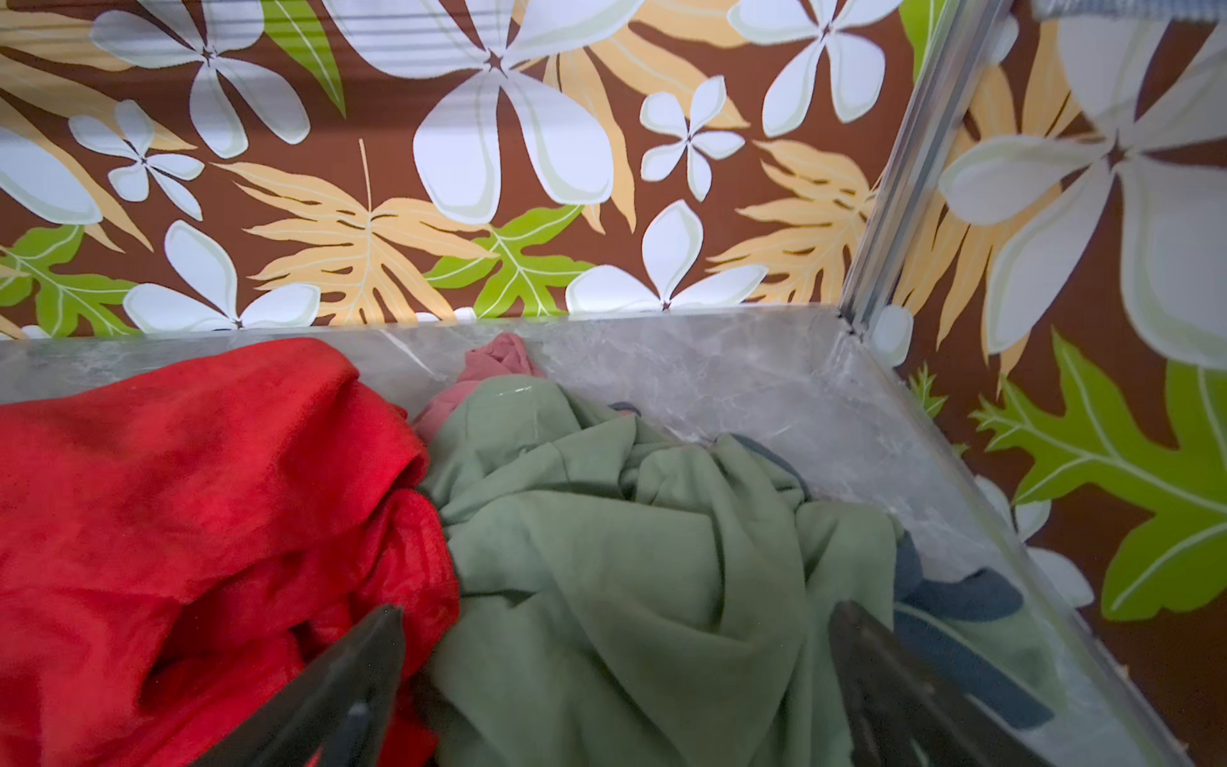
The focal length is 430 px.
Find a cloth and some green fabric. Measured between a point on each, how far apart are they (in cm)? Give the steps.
Cloth: at (215, 518), depth: about 13.8 cm
Green fabric: at (654, 571), depth: about 17.5 cm
Offset in the image plane: about 14.8 cm
Depth offset = 17.5 - 13.8 = 3.7 cm
Straight-line distance = sqrt(offset in the image plane^2 + depth offset^2) = sqrt(14.8^2 + 3.7^2) = 15.3 cm
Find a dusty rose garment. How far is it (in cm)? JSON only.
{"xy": [509, 360], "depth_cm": 38.8}
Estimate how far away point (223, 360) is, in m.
0.212
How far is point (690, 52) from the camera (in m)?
0.358
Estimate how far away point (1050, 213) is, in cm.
29.8
